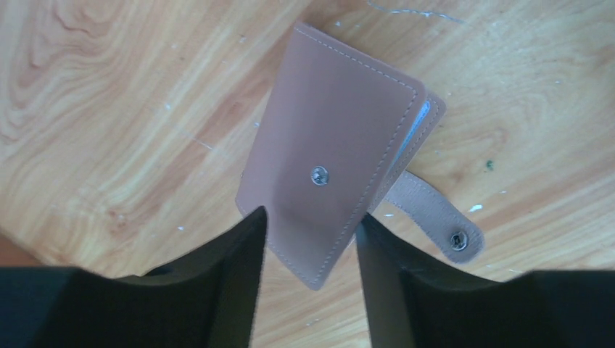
1. How far does the arm still need to advance before the fingertips are even with the card holder near (353, 114)?
14 mm.
2. What's the z-distance of the pale strap near (451, 231) from the camera?
159 mm.
3. Compared with the jaws, is the pale strap near (451, 231) on the left or the right?
Right.
4. Should the end effector go left or right so it's aligned with the card holder near (353, 114)?
Right.
